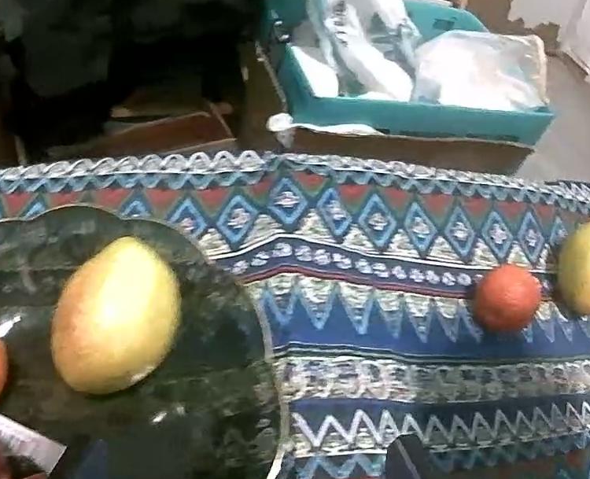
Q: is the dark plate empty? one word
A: No
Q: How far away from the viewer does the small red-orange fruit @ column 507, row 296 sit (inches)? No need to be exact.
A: That's 11 in.
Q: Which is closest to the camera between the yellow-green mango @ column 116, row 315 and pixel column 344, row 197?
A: The yellow-green mango @ column 116, row 315 is closer.
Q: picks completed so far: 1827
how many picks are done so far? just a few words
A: 1827 picks
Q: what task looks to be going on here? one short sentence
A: The robot seems to be moving fruit between the table and the dark plate.
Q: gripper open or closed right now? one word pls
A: Open
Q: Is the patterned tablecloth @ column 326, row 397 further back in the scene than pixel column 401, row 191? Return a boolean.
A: False
